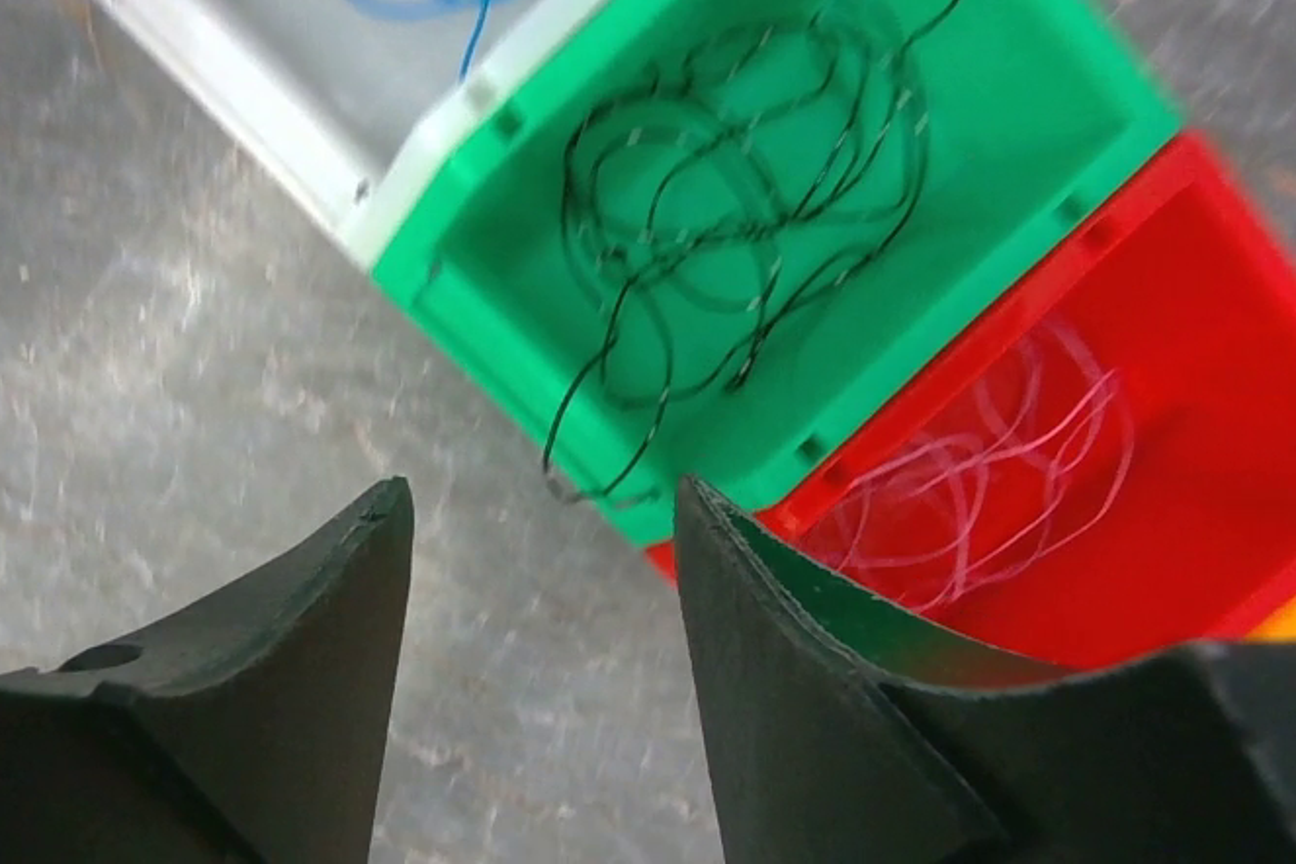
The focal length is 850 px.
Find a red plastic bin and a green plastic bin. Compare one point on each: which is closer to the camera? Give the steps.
Red plastic bin: at (1177, 374), depth ≈ 26.0 cm
Green plastic bin: at (1038, 116), depth ≈ 23.1 cm
Depths: 23.1 < 26.0
Closer to the camera: green plastic bin
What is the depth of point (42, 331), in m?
0.284
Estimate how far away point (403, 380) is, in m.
0.291
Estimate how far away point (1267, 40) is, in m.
0.285
